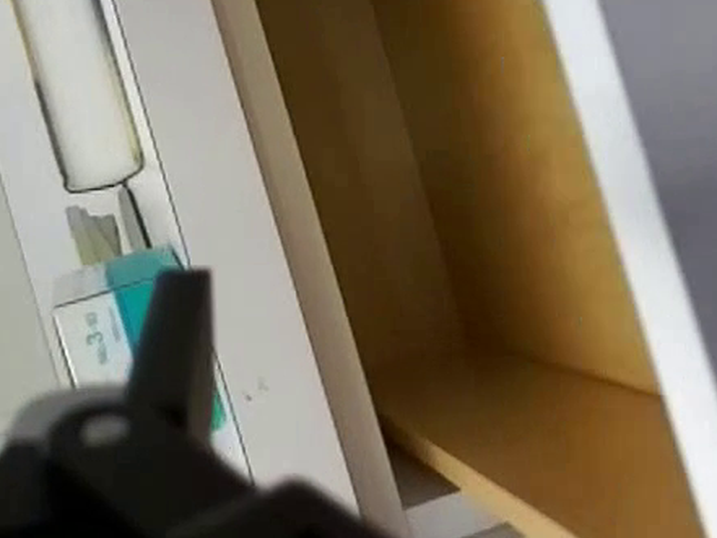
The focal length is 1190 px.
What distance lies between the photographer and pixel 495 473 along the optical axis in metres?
0.426

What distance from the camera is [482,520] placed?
1.537 feet

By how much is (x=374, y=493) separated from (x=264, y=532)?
40.1 cm

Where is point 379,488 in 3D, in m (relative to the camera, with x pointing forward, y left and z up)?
(0.491, -0.008, -0.088)

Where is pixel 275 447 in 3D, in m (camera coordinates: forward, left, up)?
(0.462, 0.032, -0.068)

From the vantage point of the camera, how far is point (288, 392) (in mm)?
469

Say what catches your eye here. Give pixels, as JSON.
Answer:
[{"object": "top drawer", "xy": [582, 43]}]

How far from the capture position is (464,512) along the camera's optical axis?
0.470 meters

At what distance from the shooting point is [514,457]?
17.27 inches

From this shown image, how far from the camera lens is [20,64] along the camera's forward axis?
57.3 centimetres

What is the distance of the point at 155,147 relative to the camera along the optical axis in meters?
0.458

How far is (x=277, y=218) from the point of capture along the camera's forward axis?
48.3 cm
